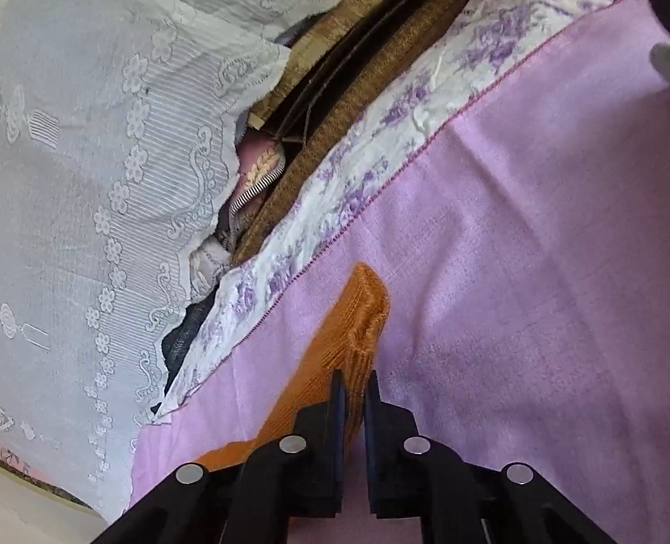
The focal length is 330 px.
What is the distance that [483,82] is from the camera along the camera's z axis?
14.4 cm

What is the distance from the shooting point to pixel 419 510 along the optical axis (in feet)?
0.20

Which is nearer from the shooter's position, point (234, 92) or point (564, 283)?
point (564, 283)

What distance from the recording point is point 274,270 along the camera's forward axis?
0.904ft

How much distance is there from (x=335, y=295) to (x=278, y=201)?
264 millimetres

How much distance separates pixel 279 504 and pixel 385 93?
0.28m

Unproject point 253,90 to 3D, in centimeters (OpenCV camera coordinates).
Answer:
(-9.2, -20.2, 32.3)

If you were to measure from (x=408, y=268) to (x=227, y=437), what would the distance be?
0.725 feet

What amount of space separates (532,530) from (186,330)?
0.63 meters

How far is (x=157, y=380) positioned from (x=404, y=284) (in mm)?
653

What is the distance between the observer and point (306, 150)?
0.40 meters

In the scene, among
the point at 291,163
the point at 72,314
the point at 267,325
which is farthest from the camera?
the point at 72,314

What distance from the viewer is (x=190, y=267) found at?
1.620 feet

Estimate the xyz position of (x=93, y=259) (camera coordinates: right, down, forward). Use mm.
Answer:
(-412, -29, 459)

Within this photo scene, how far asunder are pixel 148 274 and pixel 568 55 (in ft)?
1.89

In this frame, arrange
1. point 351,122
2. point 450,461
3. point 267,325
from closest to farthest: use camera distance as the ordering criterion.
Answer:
point 450,461 → point 267,325 → point 351,122

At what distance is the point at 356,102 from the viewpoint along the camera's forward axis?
14.18 inches

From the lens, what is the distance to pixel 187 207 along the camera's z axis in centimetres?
41.5

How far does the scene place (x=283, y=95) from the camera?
361 millimetres

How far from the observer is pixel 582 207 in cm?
9.3

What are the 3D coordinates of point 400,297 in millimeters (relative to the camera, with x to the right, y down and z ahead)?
(31, 12, 154)

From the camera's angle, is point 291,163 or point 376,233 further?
point 291,163

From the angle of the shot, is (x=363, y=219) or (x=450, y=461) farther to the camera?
(x=363, y=219)
